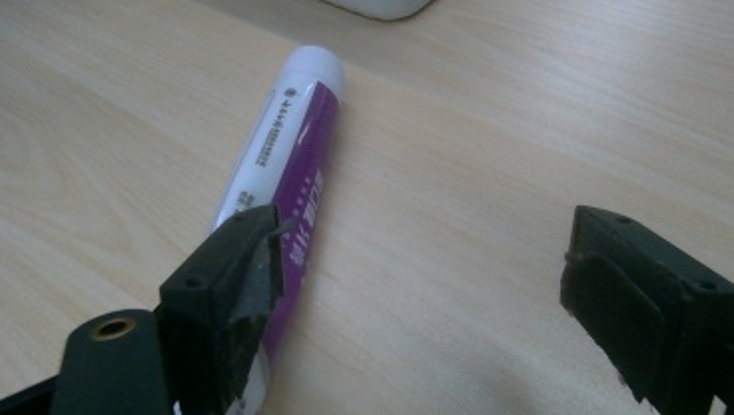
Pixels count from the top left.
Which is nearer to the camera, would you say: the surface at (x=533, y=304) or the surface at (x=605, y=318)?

surface at (x=605, y=318)

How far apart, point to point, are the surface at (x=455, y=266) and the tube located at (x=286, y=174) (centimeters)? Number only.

6.6

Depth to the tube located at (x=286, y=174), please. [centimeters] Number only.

14.5

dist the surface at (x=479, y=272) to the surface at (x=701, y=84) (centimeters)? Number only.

14.7

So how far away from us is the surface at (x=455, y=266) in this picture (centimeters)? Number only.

15.1

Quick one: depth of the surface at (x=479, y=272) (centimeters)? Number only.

14.9

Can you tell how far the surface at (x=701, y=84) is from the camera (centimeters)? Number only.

19.3

